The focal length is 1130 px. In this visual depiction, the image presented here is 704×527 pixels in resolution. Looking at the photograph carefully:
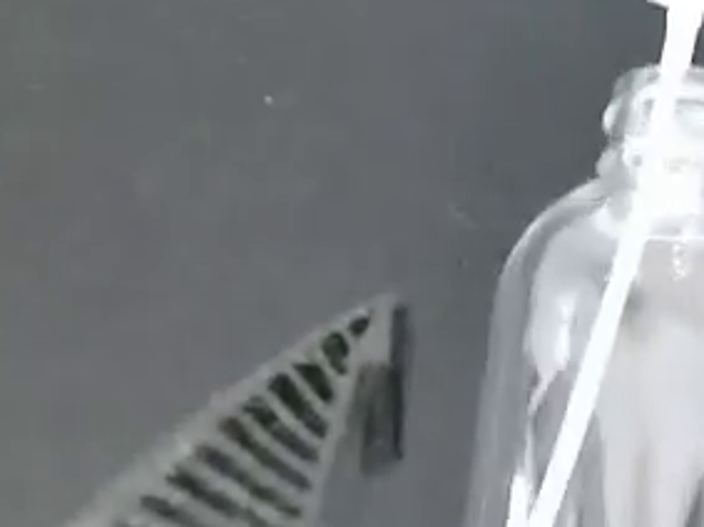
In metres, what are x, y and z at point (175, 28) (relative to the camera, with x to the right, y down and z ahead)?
(-0.030, -0.040, 0.197)

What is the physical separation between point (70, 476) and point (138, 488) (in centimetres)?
8.7

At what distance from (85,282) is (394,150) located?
2.13 inches

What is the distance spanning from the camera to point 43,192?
19.7 cm

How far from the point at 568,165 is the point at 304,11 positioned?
2.09 inches

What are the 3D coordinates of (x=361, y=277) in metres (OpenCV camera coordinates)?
(0.002, 0.002, 0.177)

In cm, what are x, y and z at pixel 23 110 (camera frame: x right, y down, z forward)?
(-5.6, -2.7, 20.2)

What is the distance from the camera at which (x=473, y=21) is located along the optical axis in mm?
180

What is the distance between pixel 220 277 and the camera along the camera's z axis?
0.604 feet

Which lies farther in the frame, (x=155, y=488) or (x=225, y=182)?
(x=225, y=182)

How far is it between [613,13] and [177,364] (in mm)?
87

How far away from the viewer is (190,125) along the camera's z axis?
0.192m

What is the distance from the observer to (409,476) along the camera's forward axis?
168 millimetres

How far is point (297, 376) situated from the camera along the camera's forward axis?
118 mm

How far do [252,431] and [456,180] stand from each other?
7.6cm

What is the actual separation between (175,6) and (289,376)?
0.100m

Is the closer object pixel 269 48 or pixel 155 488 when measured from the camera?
pixel 155 488

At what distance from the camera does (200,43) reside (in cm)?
19.5

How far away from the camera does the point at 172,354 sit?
0.602ft

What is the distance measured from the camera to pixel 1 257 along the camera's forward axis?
0.197 metres
